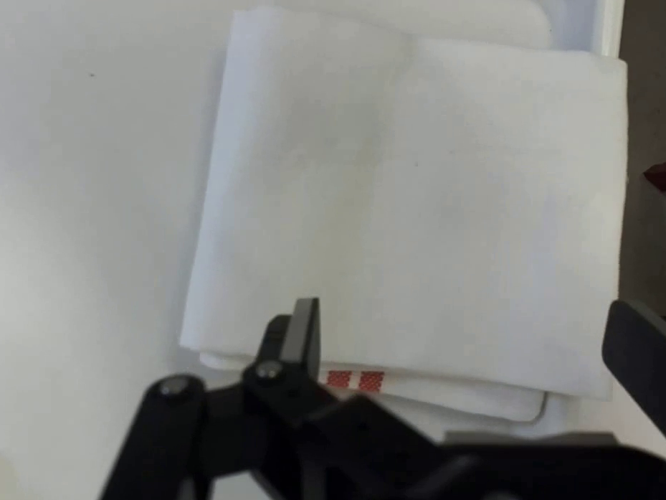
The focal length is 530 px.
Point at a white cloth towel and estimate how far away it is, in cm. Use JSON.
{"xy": [416, 192], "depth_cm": 22.5}
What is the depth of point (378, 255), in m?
0.23
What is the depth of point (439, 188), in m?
0.23
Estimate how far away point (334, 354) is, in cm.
22.3
